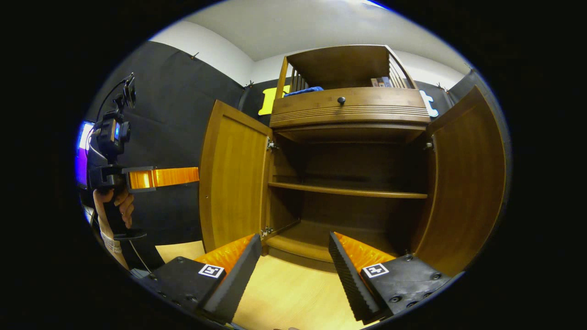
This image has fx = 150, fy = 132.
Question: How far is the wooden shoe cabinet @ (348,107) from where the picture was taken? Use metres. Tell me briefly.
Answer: The depth of the wooden shoe cabinet @ (348,107) is 0.404 meters.

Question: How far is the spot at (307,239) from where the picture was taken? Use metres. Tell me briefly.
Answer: The depth of the spot at (307,239) is 0.578 meters.

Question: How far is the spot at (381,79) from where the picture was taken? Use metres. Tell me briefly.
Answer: The depth of the spot at (381,79) is 0.546 meters.

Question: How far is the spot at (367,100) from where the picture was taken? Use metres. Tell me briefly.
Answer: The depth of the spot at (367,100) is 0.376 meters.

